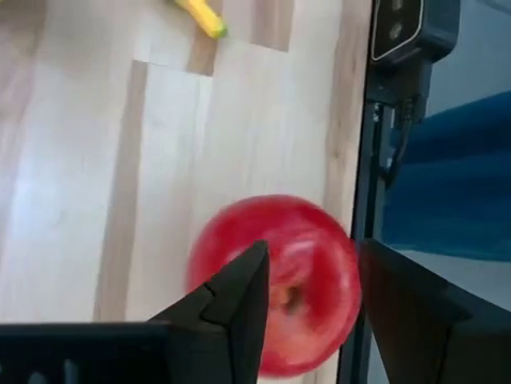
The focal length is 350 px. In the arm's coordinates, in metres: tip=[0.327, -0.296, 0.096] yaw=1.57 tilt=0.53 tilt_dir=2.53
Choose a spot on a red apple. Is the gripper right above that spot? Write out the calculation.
Red apple: at (279, 280)
Where the gripper would land: (280, 248)
Gap right in the picture ≈ -0.001 m
Gap up in the picture ≈ -0.013 m
Picture right, in the arm's axes = (cos(yaw), sin(yaw)) = (cos(1.57), sin(1.57)) = (0.001, 1.000)
Picture up, in the arm's axes = (-sin(yaw), cos(yaw)) = (-1.000, 0.001)
Move = gap right × picture right + gap up × picture up = -0.001 × (0.001, 1.000) + (-0.013) × (-1.000, 0.001) = (0.013, -0.001) m
Goal = tip + move = (0.327, -0.296) + (0.013, -0.001) = (0.340, -0.297) m
Distance to move = √(0.013² + (-0.001)²) = 0.013 m
Lined up (within 0.02 m)? 0.013 < 0.02, so yes
